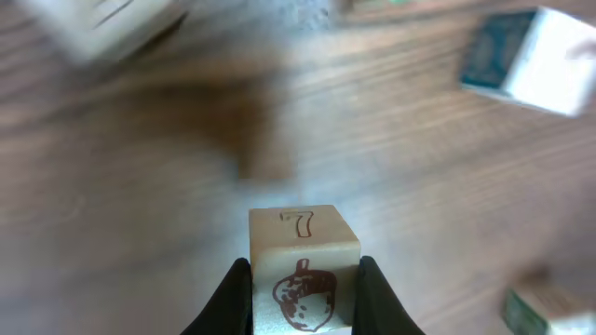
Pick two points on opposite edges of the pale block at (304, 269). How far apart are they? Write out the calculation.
Physical size ~ 2.9 cm
Opposite edges: (253, 271), (357, 267)
Size in pixels = sqrt((357 - 253)**2 + (271 - 267)**2) = 104 px
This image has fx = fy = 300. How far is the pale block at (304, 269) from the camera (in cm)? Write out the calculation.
Depth = focal length * physical size / size in pixels = 300 * 2.9 / 104 = 8.4 cm
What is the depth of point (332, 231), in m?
0.092
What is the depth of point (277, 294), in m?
0.085
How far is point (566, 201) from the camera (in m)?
0.177
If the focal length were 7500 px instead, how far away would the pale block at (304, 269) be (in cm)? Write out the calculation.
Depth = focal length * physical size / size in pixels = 7500 * 2.9 / 104 = 209.1 cm
